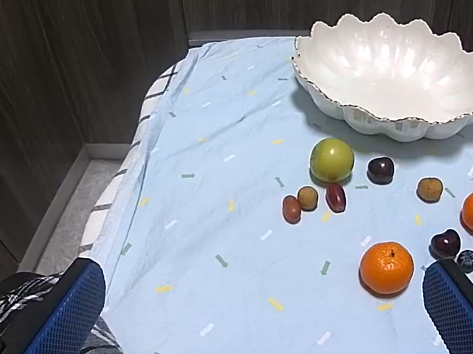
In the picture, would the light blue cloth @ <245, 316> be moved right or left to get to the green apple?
right

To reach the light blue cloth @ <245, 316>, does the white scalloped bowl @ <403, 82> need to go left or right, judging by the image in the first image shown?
left

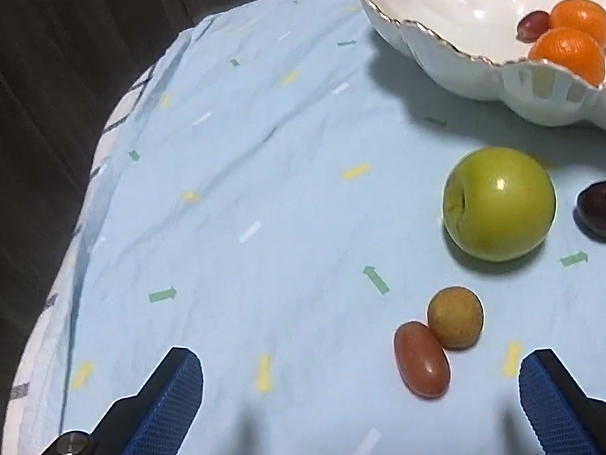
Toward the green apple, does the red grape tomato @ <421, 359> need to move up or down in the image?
up

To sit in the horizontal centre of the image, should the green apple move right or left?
left

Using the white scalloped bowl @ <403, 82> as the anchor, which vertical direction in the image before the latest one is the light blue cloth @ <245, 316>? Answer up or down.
down

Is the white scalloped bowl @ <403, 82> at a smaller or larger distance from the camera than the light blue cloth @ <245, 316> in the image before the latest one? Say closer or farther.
farther

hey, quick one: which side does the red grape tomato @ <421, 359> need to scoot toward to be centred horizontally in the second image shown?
left

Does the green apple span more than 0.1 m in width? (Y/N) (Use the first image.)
N

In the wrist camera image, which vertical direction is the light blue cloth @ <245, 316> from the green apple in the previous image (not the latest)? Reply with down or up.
down

